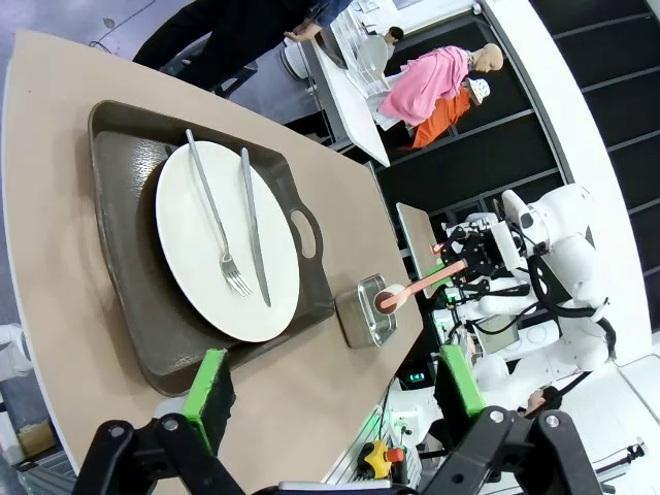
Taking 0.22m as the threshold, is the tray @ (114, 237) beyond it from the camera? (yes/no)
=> yes
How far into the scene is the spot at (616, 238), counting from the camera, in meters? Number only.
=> 3.67
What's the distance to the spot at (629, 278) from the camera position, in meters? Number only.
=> 3.58
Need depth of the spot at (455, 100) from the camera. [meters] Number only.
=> 3.02
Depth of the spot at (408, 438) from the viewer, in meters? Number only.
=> 1.09
